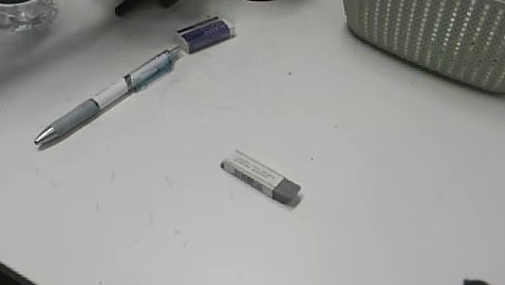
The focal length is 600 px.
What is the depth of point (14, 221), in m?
0.39
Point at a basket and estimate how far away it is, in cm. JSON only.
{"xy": [473, 7], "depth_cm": 44.9}
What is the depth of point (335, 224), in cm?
41.2
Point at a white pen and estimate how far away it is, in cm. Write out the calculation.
Location: (159, 64)
Endpoints: (35, 144), (179, 52)
Span in the image = √((179 - 35)² + (144 - 52)²) = 171 px
True span ≈ 14.0 cm
Depth = focal length × true span / span in the image = 600 × 14.0 / 171 = 49.1 cm
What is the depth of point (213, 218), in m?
0.41
